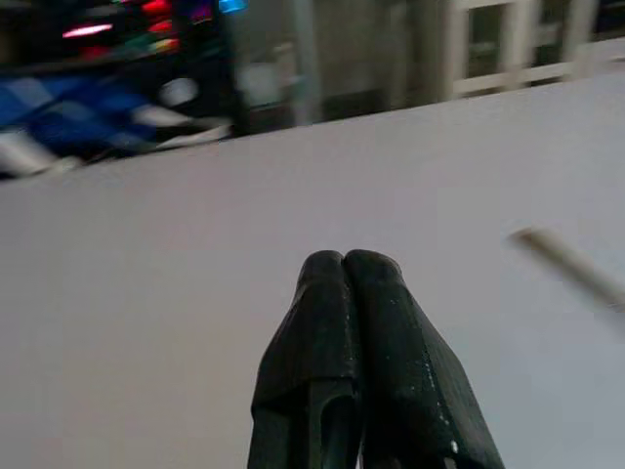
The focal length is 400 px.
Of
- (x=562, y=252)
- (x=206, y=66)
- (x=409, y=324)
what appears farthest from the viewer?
(x=206, y=66)

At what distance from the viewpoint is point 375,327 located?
67mm

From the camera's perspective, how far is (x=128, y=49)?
84.9 cm

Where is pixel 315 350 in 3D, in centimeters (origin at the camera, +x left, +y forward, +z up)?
(0.0, 6.2, -1.8)

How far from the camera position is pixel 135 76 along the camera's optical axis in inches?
32.29

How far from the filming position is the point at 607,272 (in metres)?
0.246

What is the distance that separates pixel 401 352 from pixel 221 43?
0.998 m

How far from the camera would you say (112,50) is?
864mm

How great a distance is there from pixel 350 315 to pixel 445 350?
17mm

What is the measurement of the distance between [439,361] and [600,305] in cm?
21.4

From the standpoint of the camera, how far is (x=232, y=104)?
2.890ft

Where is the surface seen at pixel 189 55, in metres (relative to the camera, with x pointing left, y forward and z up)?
(0.276, 0.874, 0.395)

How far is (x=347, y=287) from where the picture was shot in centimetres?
7.7

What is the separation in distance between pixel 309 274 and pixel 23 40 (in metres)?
1.080

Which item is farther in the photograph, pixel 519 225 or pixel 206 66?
pixel 206 66

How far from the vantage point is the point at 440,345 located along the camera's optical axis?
67 mm
